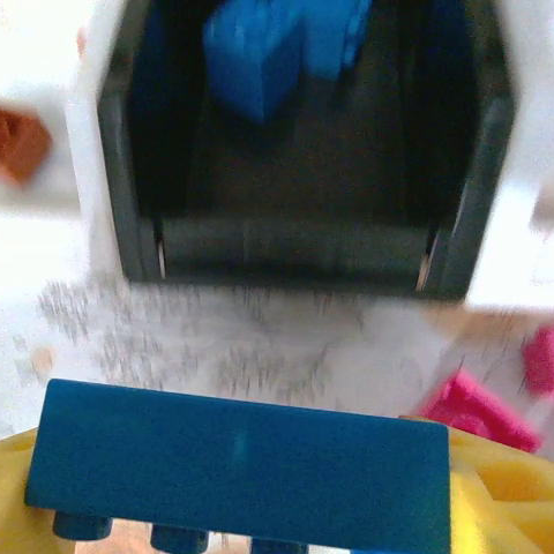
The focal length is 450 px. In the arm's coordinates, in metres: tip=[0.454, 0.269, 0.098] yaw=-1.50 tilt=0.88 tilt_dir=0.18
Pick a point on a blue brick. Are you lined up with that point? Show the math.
Blue brick: pixel (237, 462)
Where the gripper would land, going straight down: (234, 448)
Gap right in the image ≈ 0.004 m
Gap up in the image ≈ -0.004 m
Image right, in the arm's axes = (cos(yaw), sin(yaw)) = (cos(-1.50), sin(-1.50)) = (0.071, -0.997)
Image up, in the arm's axes = (-sin(yaw), cos(yaw)) = (0.997, 0.071)
Move = gap right · image right + gap up · image up = 0.004 · (0.071, -0.997) + (-0.004) · (0.997, 0.071) = (-0.004, -0.004) m
New position = tip + move = (0.454, 0.269) + (-0.004, -0.004) = (0.450, 0.265) m
Length of the move = √((-0.004)² + (-0.004)²) = 0.006 m
Lined up (within 0.02 m)? 0.006 < 0.02, so yes
